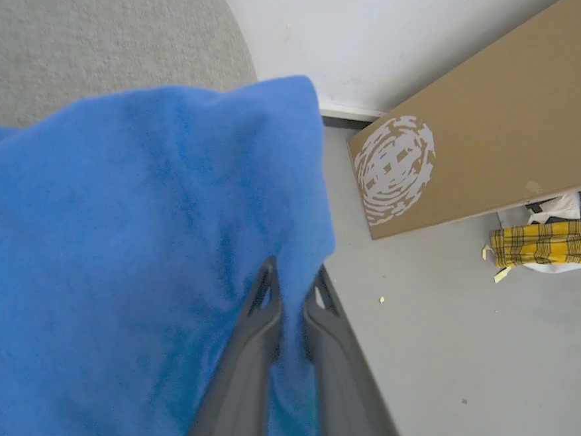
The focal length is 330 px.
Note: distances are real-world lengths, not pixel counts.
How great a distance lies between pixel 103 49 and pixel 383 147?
613 millimetres

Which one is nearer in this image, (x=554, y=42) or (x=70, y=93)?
(x=70, y=93)

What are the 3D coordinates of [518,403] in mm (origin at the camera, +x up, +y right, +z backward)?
(-542, 671, -885)

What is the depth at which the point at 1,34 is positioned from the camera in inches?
6.05

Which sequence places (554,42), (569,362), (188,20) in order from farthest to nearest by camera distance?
(569,362), (554,42), (188,20)

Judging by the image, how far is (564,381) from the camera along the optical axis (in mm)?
1050

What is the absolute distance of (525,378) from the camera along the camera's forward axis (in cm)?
93.5

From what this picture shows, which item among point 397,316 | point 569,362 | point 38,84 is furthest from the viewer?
point 569,362

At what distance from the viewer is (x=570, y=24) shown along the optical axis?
1.425 feet

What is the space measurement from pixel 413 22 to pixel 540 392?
3.736 feet

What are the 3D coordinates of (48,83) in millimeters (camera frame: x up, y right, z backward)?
(63, -113, -157)

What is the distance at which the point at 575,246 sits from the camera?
82.2cm

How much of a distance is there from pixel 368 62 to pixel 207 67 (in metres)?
0.43

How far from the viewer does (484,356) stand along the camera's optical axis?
86.2cm

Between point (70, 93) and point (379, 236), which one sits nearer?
point (70, 93)

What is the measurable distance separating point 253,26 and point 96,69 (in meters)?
0.33

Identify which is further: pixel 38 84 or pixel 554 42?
pixel 554 42

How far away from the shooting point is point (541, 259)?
2.854ft

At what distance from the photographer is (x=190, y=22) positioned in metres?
0.23

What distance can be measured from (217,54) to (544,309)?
1346 millimetres

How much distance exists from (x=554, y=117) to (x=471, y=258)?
1.867 feet

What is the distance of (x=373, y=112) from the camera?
29.99 inches

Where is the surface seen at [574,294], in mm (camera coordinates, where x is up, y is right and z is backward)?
(-308, 1157, -1261)
